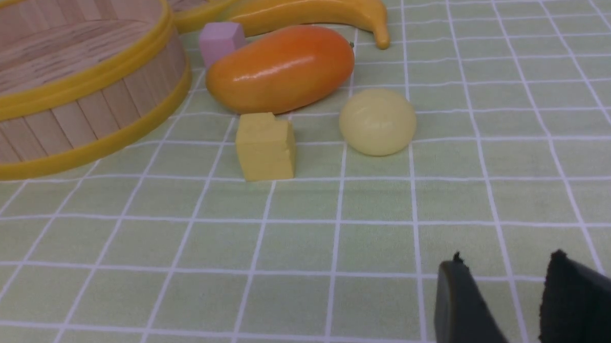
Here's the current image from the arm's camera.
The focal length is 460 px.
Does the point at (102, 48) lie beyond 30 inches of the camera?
No
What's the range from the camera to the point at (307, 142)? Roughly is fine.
36 centimetres.
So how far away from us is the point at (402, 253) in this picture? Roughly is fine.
Depth: 27 centimetres.
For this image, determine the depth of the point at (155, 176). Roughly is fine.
35 centimetres.
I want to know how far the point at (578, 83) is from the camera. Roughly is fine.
Maybe 37 centimetres.
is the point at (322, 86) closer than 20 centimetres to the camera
No
